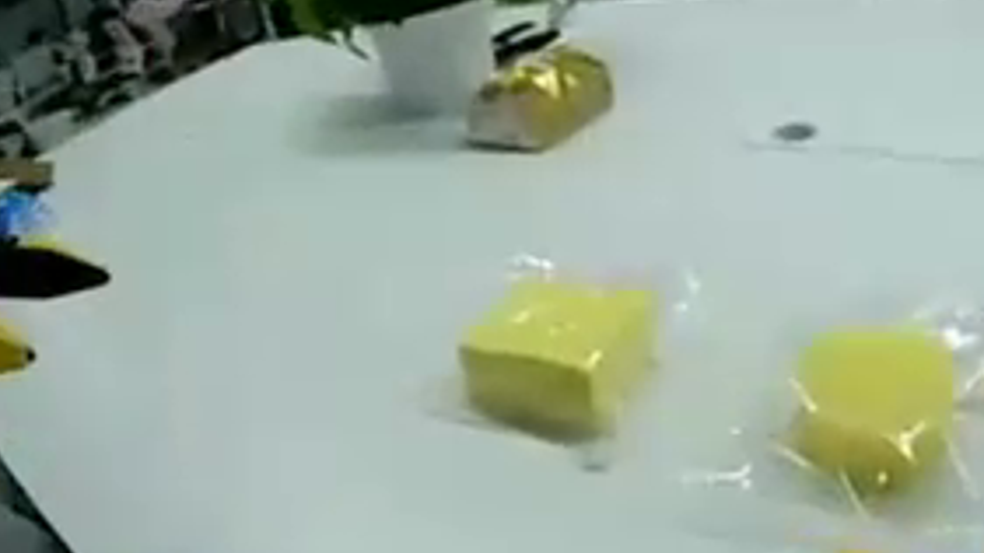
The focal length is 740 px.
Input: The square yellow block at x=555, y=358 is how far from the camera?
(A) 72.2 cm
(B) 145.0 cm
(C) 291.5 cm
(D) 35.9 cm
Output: D
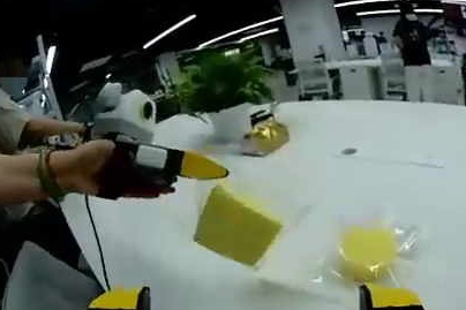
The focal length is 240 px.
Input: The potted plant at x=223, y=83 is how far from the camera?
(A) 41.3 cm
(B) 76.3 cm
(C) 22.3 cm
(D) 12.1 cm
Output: B
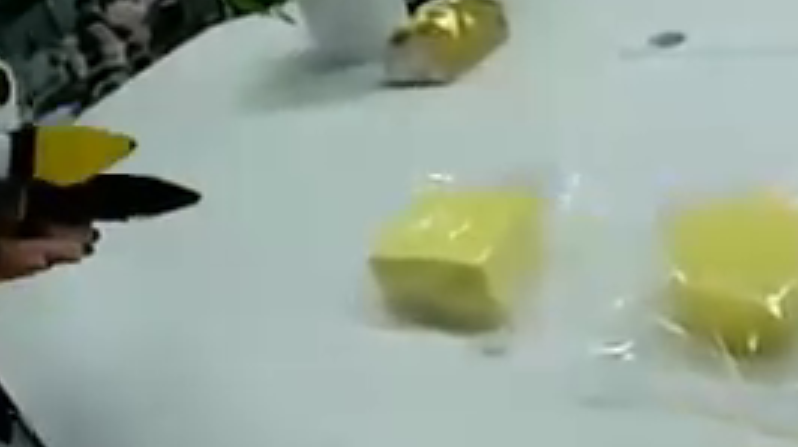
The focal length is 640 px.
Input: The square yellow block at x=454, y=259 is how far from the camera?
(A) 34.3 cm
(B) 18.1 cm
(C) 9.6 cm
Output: A
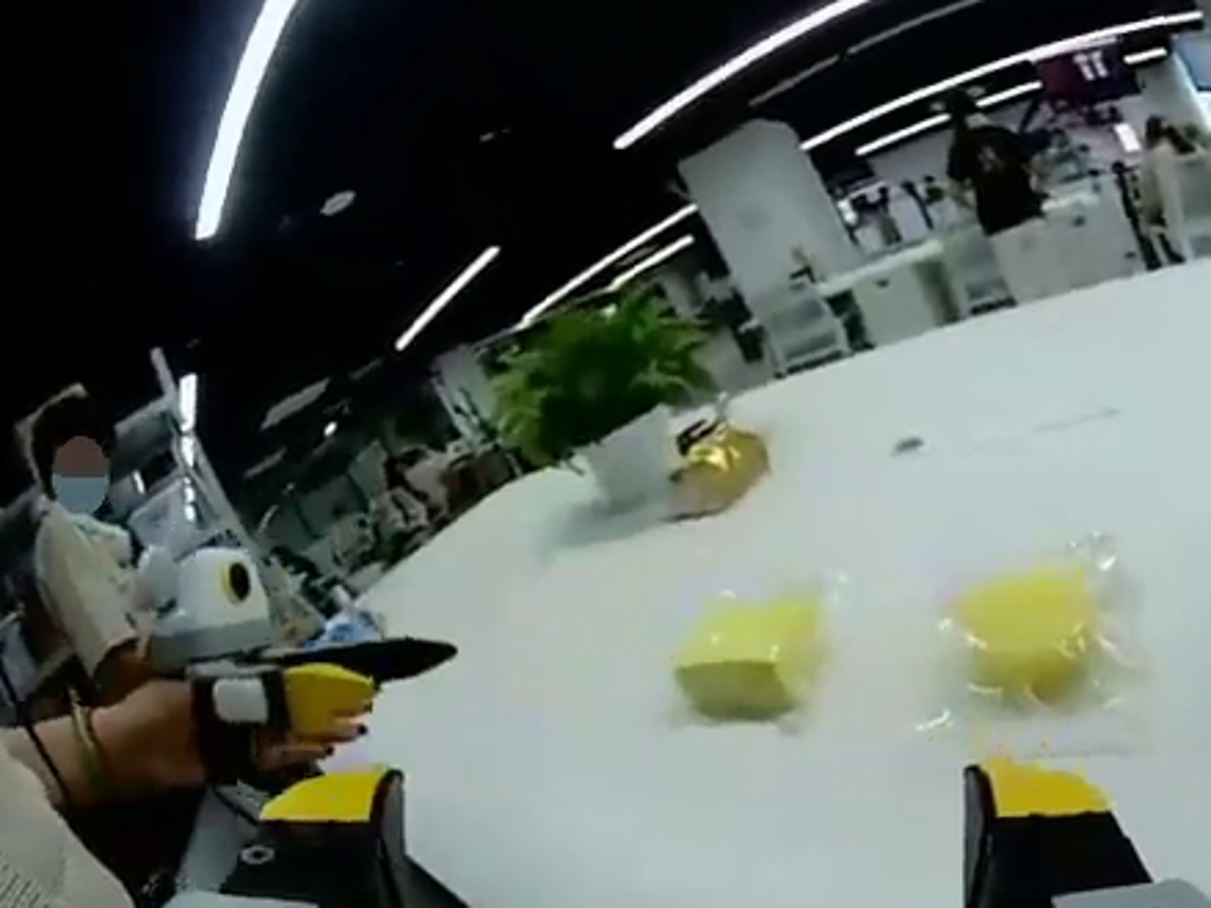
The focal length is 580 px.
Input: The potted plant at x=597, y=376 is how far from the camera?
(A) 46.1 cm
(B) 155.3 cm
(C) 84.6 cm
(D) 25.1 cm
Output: C
